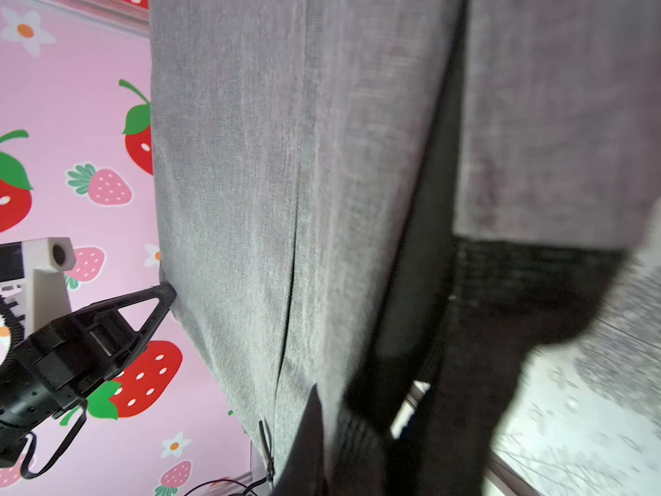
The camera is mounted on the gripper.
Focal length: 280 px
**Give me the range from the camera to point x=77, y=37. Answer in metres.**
Roughly 0.493m

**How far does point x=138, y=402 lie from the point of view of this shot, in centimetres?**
Roughly 64.5cm

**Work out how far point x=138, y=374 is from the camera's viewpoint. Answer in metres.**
Roughly 0.634m

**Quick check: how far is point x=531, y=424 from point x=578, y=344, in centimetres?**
Roughly 5.8cm

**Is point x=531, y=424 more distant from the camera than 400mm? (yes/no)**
No

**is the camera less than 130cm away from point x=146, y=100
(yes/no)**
Yes

